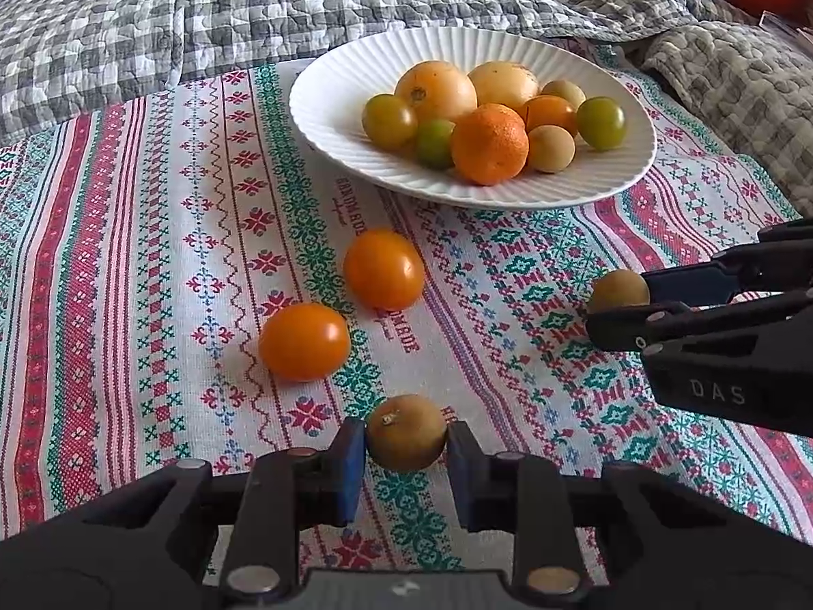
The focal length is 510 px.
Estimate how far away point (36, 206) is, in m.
0.262
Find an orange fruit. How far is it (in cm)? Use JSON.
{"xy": [489, 144], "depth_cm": 22.5}
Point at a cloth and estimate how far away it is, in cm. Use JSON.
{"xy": [76, 295], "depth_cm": 21.3}
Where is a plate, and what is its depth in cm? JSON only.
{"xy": [330, 95], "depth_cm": 28.3}
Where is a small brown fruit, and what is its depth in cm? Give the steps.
Location: (406, 427)
Opposite edges: (406, 395), (406, 472)
Size in the image = 472 - 395 = 77 px
Actual size ≈ 2.3 cm
Distance from the camera = focal length · actual size / size in the image = 510 · 2.3 / 77 = 15.2 cm
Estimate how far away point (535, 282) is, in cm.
23.9
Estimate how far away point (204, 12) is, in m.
0.337
